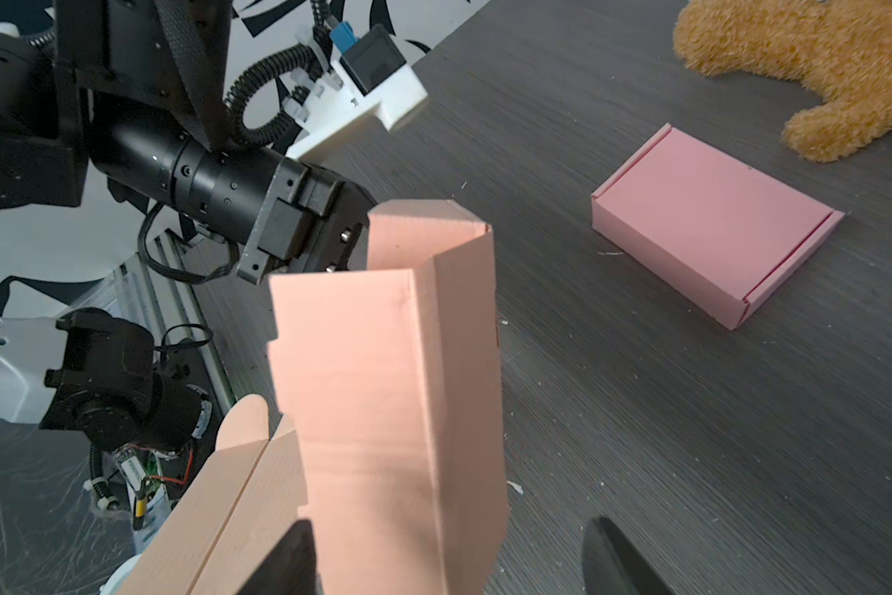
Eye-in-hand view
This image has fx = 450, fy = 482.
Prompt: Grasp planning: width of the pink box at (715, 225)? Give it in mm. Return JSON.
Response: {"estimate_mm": 111}

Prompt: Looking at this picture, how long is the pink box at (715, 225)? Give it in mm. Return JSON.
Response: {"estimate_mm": 157}

